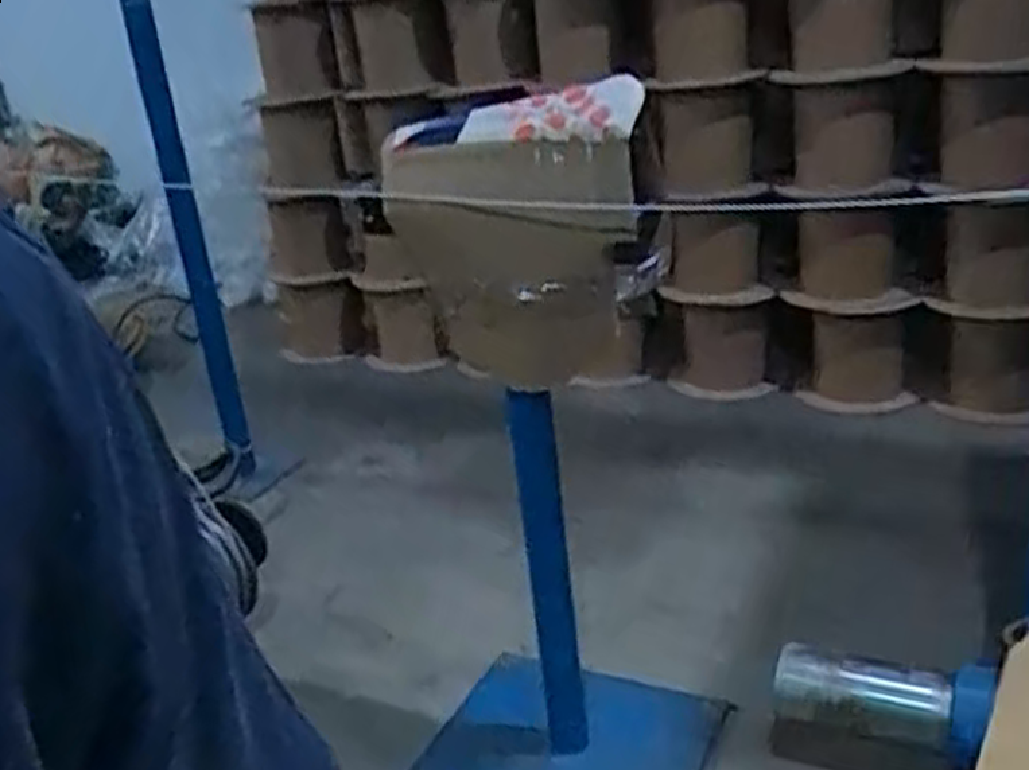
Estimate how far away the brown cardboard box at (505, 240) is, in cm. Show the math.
Opposite edges: (526, 96), (526, 390)
Real size ≈ 38.4 cm
Size in the image = 390 - 96 = 294 px
Focal length ≈ 1050 px
Distance = focal length · real size / size in the image = 1050 · 38.4 / 294 = 137.1 cm
